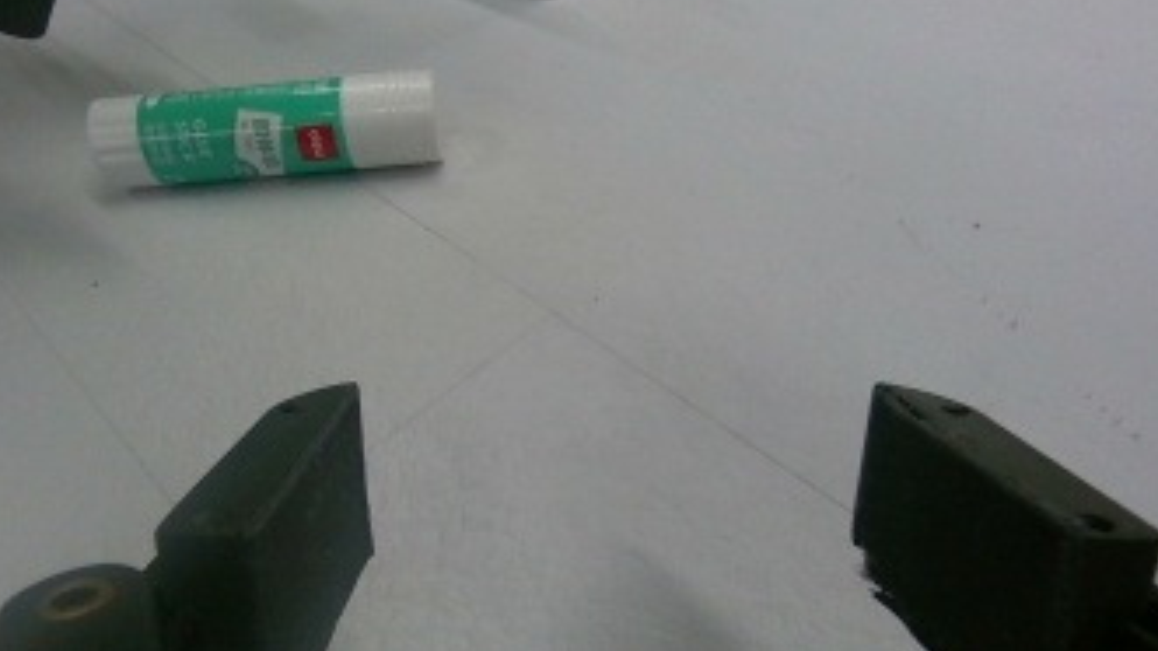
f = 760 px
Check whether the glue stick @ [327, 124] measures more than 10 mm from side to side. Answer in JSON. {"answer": true}
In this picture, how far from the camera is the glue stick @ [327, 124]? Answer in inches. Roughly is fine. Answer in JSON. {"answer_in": 8}
